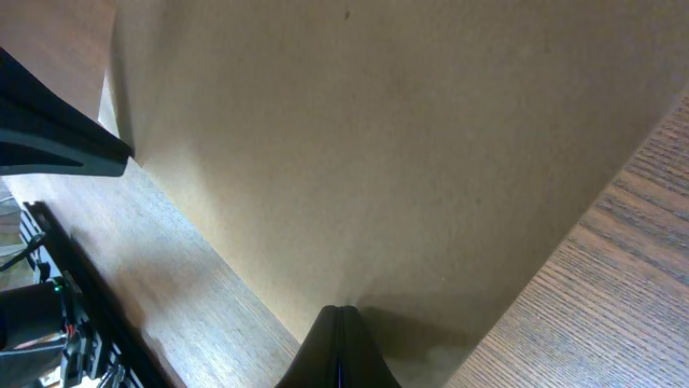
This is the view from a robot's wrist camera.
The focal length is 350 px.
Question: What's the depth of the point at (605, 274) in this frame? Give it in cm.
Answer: I'd say 14.6 cm.

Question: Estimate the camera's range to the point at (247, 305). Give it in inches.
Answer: That's 10.9 in.

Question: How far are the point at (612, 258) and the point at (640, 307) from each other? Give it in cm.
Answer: Approximately 2.1 cm.

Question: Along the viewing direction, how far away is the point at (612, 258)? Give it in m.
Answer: Maybe 0.144 m.

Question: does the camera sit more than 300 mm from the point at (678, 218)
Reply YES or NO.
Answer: NO.

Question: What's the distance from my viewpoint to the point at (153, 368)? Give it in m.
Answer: Depth: 0.366 m.

